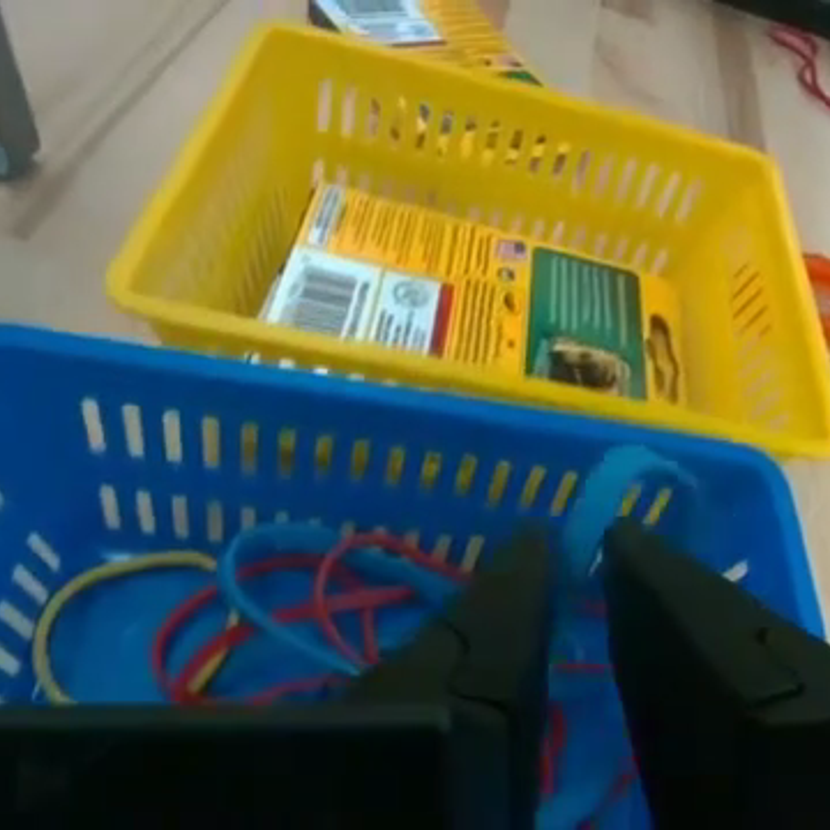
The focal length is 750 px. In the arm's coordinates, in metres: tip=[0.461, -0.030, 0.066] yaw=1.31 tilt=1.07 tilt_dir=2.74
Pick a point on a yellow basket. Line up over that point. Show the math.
Yellow basket: at (190, 254)
Going straight down, the gripper lands at: (485, 718)
Offset right in the picture ≈ -0.078 m
Offset up in the picture ≈ 0.076 m
Picture right, in the arm's axes = (cos(yaw), sin(yaw)) = (cos(1.31), sin(1.31)) = (0.258, 0.966)
Picture up, in the arm's axes = (-sin(yaw), cos(yaw)) = (-0.966, 0.258)
Move = offset right × picture right + offset up × picture up = -0.078 × (0.258, 0.966) + 0.076 × (-0.966, 0.258) = (-0.094, -0.056) m
Target = tip + move = (0.461, -0.030) + (-0.094, -0.056) = (0.367, -0.086) m
Distance to move = √((-0.094)² + (-0.056)²) = 0.109 m
Lined up before moving (within 0.02 m)? 0.109 ≥ 0.02, so no
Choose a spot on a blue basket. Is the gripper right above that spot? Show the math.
Blue basket: at (5, 395)
Going straight down, the gripper lands at: (485, 718)
Offset right in the picture ≈ -0.096 m
Offset up in the picture ≈ 0.028 m
Picture right, in the arm's axes = (cos(yaw), sin(yaw)) = (cos(1.31), sin(1.31)) = (0.258, 0.966)
Picture up, in the arm's axes = (-sin(yaw), cos(yaw)) = (-0.966, 0.258)
Move = offset right × picture right + offset up × picture up = -0.096 × (0.258, 0.966) + 0.028 × (-0.966, 0.258) = (-0.052, -0.086) m
Target = tip + move = (0.461, -0.030) + (-0.052, -0.086) = (0.409, -0.116) m
Distance to move = √((-0.052)² + (-0.086)²) = 0.100 m
Lined up (within 0.02 m)? 0.100 ≥ 0.02, so no
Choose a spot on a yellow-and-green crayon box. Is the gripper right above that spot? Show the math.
Yellow-and-green crayon box: at (464, 300)
Going straight down, the gripper lands at: (485, 718)
Offset right in the picture ≈ -0.015 m
Offset up in the picture ≈ 0.099 m
Picture right, in the arm's axes = (cos(yaw), sin(yaw)) = (cos(1.31), sin(1.31)) = (0.258, 0.966)
Picture up, in the arm's axes = (-sin(yaw), cos(yaw)) = (-0.966, 0.258)
Move = offset right × picture right + offset up × picture up = -0.015 × (0.258, 0.966) + 0.099 × (-0.966, 0.258) = (-0.100, 0.011) m
Target = tip + move = (0.461, -0.030) + (-0.100, 0.011) = (0.361, -0.019) m
Distance to move = √((-0.100)² + 0.011²) = 0.101 m
Lined up (within 0.02 m)? 0.101 ≥ 0.02, so no
